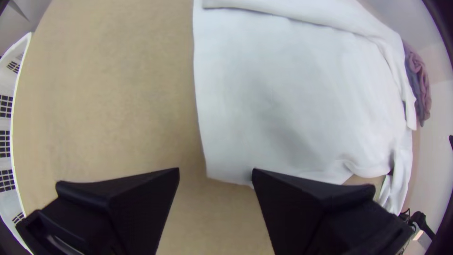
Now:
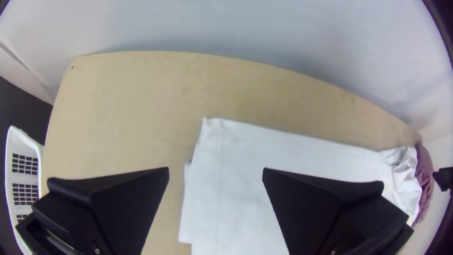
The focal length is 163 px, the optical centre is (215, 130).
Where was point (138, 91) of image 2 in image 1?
out of view
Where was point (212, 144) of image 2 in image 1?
out of view
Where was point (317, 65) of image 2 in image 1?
out of view
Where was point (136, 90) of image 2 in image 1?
out of view
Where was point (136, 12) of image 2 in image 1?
out of view
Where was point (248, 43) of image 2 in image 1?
out of view
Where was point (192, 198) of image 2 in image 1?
out of view
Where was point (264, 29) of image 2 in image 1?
out of view
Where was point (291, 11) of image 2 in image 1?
out of view
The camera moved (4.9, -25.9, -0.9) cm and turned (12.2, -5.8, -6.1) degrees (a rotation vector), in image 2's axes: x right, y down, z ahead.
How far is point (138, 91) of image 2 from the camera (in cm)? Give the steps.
Match in image 1: out of view, so can't triangulate
Estimated depth: about 22.2 cm
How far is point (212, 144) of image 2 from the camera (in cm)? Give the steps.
Match in image 1: out of view, so can't triangulate
Estimated depth: about 20.6 cm
